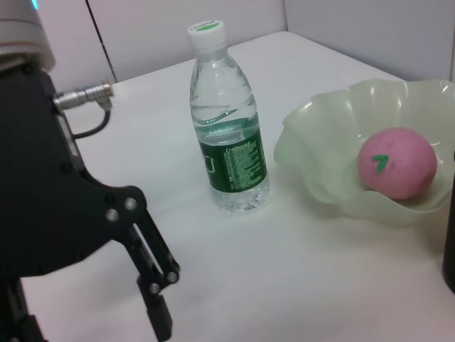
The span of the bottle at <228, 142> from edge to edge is 58 mm.
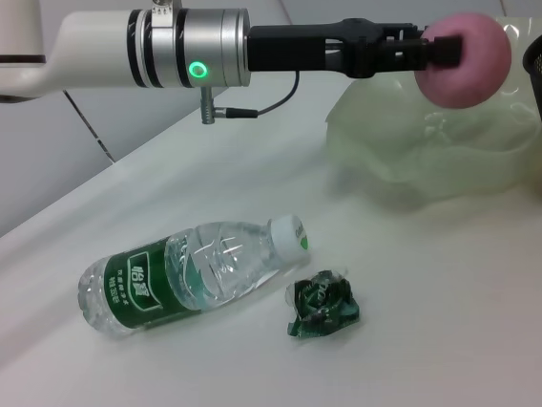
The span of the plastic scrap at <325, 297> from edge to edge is 38 mm.
